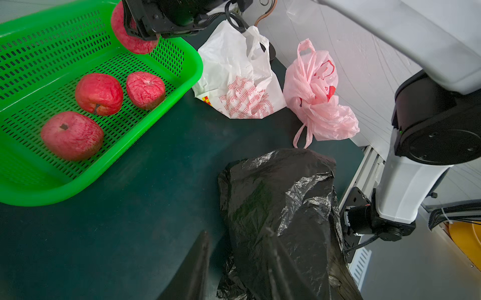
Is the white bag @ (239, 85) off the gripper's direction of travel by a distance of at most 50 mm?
yes
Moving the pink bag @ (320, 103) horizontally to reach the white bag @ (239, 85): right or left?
left
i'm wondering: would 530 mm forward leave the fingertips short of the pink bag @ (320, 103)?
no
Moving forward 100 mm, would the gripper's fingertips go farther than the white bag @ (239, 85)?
no
